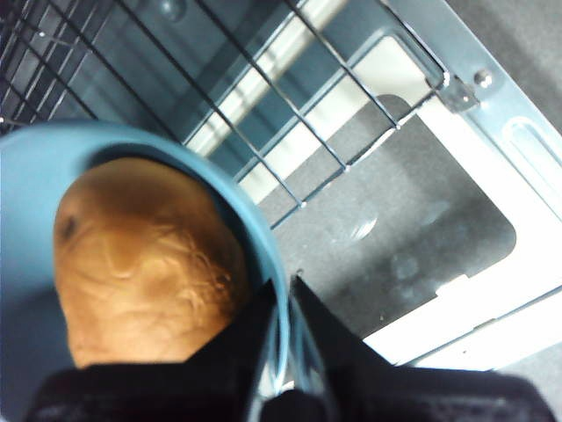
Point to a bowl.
x=35, y=176
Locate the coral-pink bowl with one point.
Coral-pink bowl not found
